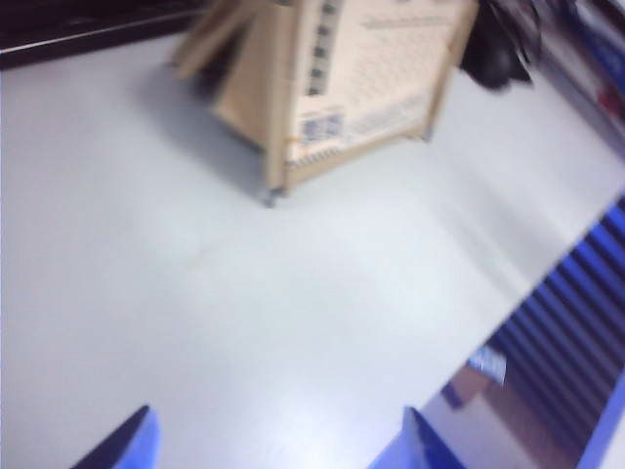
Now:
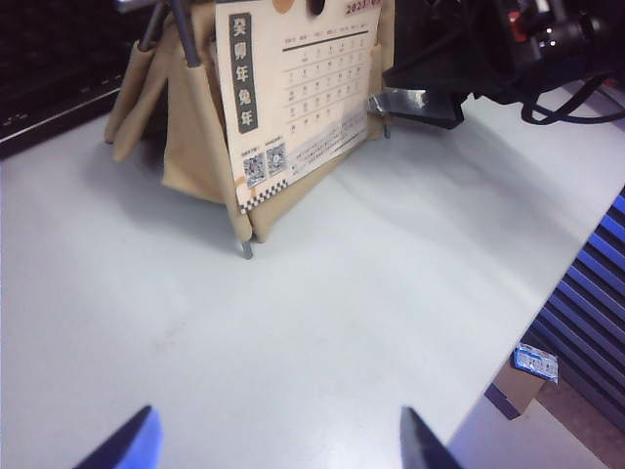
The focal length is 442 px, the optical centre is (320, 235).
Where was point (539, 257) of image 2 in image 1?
[533, 253]
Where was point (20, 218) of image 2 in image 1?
[71, 119]
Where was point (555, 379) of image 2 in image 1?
[501, 380]
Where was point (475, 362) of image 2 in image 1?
[465, 332]
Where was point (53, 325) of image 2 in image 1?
[97, 225]
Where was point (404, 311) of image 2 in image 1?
[411, 276]
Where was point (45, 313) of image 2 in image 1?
[91, 212]
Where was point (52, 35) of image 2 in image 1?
out of view
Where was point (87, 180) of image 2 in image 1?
[137, 96]
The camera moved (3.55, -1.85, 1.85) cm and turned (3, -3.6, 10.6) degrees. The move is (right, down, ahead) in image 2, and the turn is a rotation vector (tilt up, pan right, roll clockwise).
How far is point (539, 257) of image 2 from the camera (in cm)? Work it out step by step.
Match in image 1: (533, 253)
Lens distortion: small
Corrected for the turn = (533, 253) rotated by (-3, 3.6, -10.6) degrees = (570, 234)
Parallax in x = 570 - 539 = 31 px
Pixels from centre = 570 - 320 = 250 px
Depth = (focal length * move right - pixels from centre * move ahead) / parallax = (442 * 3.55 - 250 * 1.85) / 31 = (1569.1 - 462.5) / 31 = 1106.6 / 31 = 35.7 cm
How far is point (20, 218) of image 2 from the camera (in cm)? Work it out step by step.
Match in image 1: (71, 119)
Lens distortion: small
Corrected for the turn = (71, 119) rotated by (-3, 3.6, -10.6) degrees = (94, 190)
Parallax in x = 94 - 20 = 74 px
Pixels from centre = 94 - 320 = -226 px
Depth = (focal length * move right - pixels from centre * move ahead) / parallax = (442 * 3.55 - (-226) * 1.85) / 74 = (1569.1 - (-418.1)) / 74 = 1987.2 / 74 = 26.9 cm
